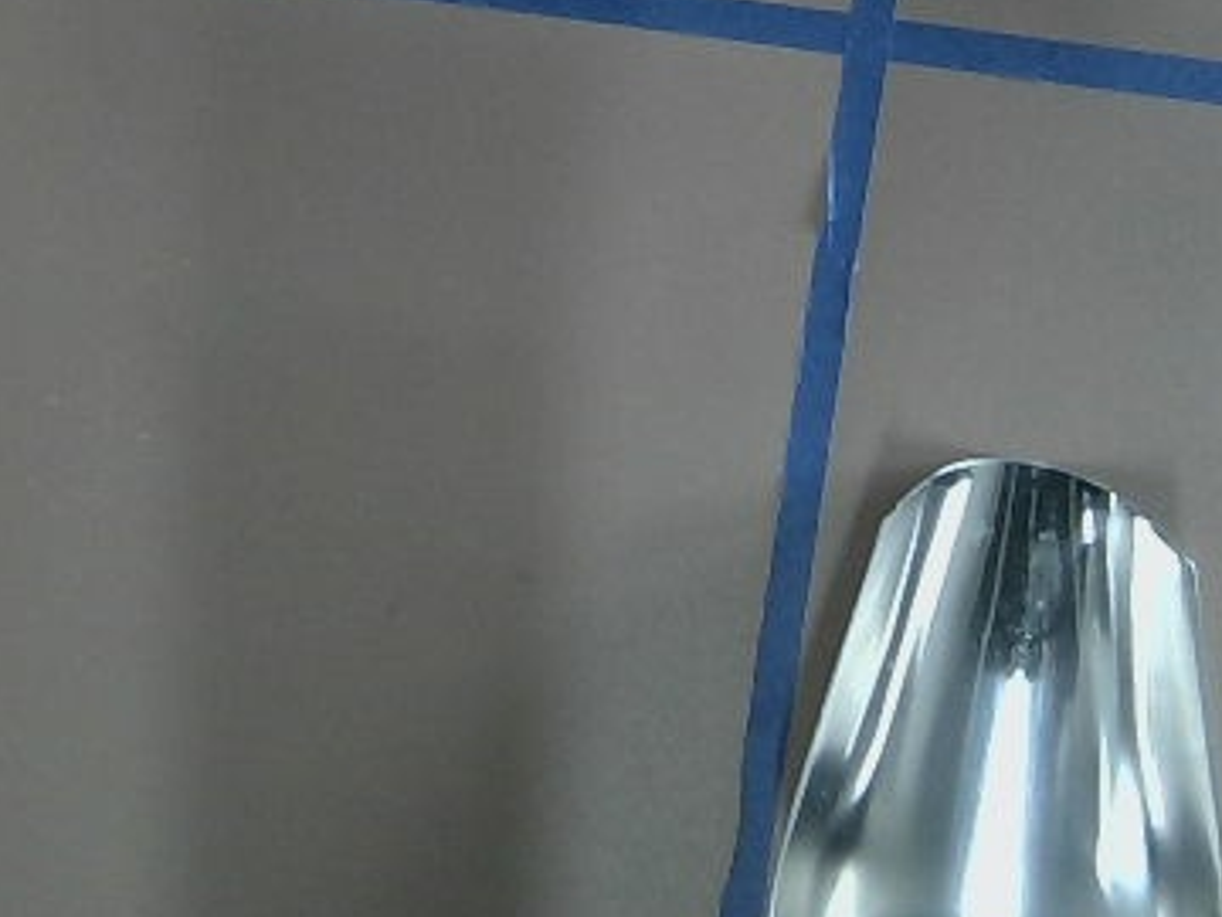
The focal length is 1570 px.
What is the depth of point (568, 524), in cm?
37.3
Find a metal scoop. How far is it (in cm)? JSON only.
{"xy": [999, 867], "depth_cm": 35.3}
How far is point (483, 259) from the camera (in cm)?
37.1
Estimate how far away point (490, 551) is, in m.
0.37
